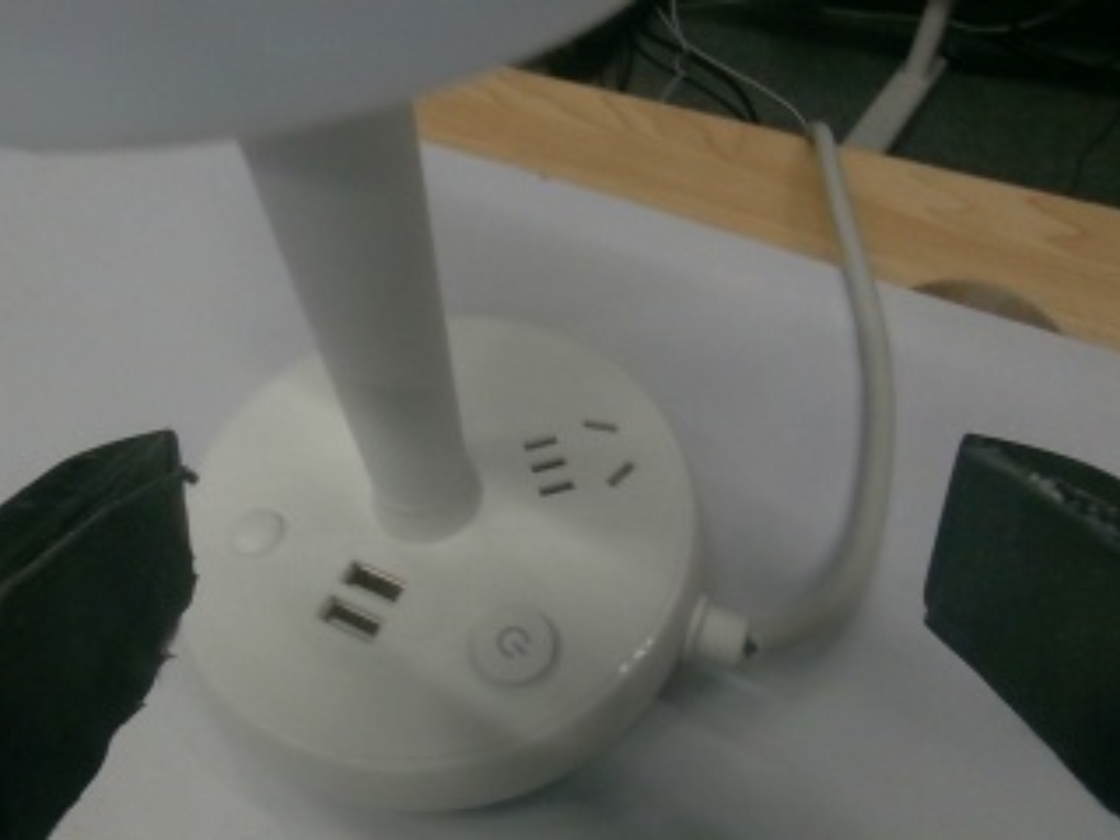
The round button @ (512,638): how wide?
About 16mm.

